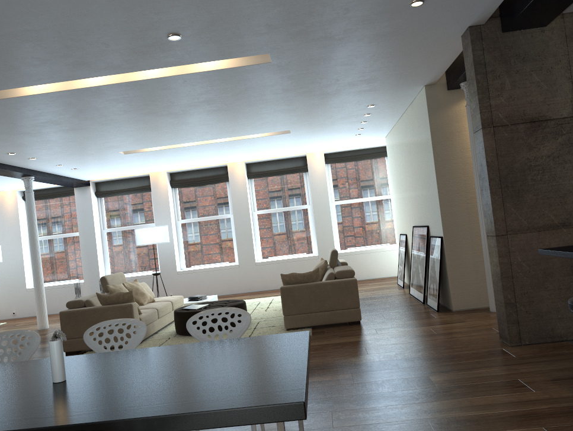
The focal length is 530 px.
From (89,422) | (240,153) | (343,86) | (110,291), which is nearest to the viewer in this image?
(89,422)

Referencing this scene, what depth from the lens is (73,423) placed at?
69.3 inches

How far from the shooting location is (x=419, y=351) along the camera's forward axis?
5058 millimetres

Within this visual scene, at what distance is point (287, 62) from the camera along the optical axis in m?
5.34

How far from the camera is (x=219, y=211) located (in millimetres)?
12515

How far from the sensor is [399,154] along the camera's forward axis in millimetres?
9486

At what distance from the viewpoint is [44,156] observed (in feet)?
28.6

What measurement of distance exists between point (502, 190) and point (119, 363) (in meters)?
3.75

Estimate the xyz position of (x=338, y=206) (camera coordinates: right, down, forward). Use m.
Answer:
(1.21, -0.20, 12.31)

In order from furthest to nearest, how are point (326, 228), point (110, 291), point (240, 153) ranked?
point (326, 228) → point (240, 153) → point (110, 291)

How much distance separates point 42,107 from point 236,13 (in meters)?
3.02

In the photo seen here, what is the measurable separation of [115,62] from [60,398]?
11.4 feet

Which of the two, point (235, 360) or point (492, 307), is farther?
point (492, 307)

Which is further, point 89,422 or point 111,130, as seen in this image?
point 111,130

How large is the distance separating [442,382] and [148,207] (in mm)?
9800

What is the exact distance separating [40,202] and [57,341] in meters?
11.5

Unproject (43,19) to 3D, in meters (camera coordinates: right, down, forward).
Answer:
(-1.74, -1.40, 3.77)

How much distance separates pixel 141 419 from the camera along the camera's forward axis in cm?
174

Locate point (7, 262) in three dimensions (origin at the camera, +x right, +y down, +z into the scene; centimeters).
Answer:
(-660, 110, 1240)

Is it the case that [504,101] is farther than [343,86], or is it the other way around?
[343,86]

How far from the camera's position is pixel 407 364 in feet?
15.3

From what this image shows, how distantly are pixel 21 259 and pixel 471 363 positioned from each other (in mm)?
11133

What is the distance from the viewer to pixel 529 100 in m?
4.88
